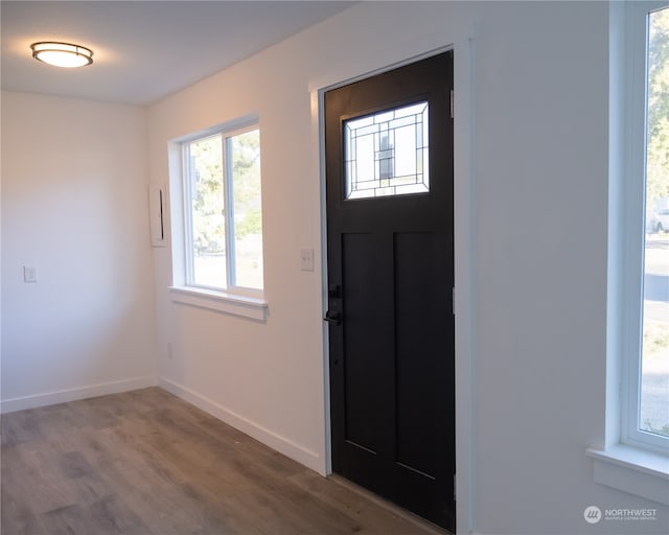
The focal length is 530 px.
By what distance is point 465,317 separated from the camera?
2.15m

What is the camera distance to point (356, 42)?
2592mm

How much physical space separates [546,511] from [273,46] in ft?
9.12

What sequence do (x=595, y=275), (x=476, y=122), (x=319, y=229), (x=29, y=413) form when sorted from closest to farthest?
(x=595, y=275) < (x=476, y=122) < (x=319, y=229) < (x=29, y=413)

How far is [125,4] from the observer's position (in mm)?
2514

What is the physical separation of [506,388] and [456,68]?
1.28m

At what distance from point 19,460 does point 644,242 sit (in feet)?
11.6

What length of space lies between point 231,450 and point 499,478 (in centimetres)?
182

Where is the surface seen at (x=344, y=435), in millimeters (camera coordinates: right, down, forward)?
(54, 911, 2857)

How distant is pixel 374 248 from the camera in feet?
8.48

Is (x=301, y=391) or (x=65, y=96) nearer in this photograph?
(x=301, y=391)

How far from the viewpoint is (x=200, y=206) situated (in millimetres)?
4352

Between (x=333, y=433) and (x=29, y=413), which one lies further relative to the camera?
(x=29, y=413)

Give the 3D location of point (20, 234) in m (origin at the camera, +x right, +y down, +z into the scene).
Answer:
(-2.49, -0.26, 4.17)

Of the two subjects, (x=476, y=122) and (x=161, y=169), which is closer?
(x=476, y=122)

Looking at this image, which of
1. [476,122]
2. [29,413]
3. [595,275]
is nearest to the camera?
[595,275]

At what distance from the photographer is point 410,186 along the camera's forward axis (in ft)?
7.87

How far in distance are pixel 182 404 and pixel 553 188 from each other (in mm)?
3427

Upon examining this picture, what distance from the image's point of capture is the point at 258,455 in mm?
3254

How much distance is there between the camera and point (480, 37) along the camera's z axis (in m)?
2.05

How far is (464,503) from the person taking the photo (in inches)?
87.0

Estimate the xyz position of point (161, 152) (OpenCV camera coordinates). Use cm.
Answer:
(-148, -99, 452)

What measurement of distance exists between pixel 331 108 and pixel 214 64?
3.90 feet
